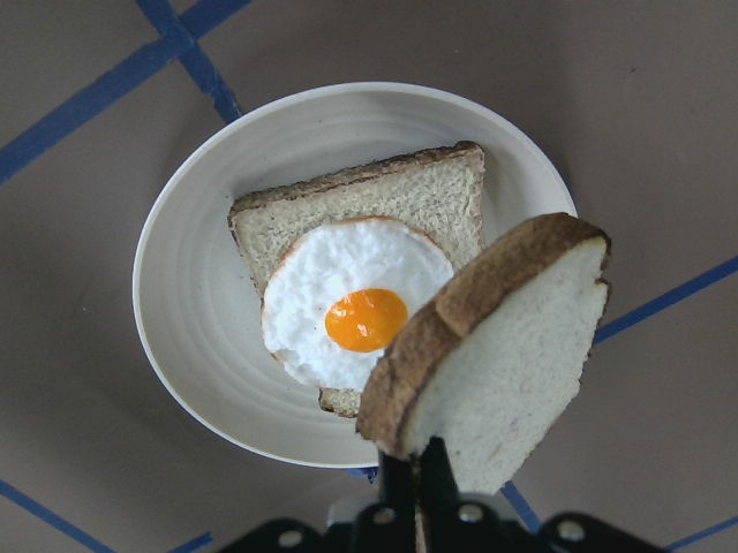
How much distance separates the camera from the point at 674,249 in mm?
276

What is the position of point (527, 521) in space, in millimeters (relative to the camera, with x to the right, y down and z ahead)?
(109, 179, 382)

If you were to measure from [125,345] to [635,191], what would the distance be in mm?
260

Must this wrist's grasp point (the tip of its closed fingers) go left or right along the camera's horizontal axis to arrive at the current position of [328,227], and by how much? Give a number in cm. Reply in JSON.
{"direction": "left", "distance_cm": 3.0}

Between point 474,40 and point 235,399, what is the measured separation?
200 mm

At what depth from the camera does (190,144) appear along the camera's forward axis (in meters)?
0.220

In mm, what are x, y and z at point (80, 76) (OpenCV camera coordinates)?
(-112, -75, 201)

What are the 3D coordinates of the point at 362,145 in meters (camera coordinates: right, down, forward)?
(-0.005, -0.053, 0.221)

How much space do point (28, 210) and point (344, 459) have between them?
0.630 feet

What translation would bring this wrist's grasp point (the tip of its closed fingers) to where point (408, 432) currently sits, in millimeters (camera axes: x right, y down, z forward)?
(-2, -19, -23)

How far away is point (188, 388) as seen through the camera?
25.3 centimetres

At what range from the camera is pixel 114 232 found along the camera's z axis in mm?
234

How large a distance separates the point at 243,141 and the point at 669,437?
0.330 m

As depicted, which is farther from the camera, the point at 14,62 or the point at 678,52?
the point at 678,52

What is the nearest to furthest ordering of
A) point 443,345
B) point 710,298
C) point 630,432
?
1. point 443,345
2. point 710,298
3. point 630,432

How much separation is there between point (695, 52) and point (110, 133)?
0.806 feet

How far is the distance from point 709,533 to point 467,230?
0.371 metres

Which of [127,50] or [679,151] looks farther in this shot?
[679,151]

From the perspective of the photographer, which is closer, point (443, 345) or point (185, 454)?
point (443, 345)

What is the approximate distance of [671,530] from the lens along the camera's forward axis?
41.1 centimetres

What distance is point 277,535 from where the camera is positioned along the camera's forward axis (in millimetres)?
104

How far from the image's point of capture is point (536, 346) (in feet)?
0.533

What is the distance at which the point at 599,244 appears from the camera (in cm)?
15.5

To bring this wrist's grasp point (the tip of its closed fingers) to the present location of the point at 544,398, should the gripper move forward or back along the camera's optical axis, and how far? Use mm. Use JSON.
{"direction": "forward", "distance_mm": 26}

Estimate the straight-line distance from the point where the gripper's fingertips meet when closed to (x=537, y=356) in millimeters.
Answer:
53

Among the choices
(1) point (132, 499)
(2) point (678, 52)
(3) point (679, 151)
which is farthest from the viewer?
(1) point (132, 499)

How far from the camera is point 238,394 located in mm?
271
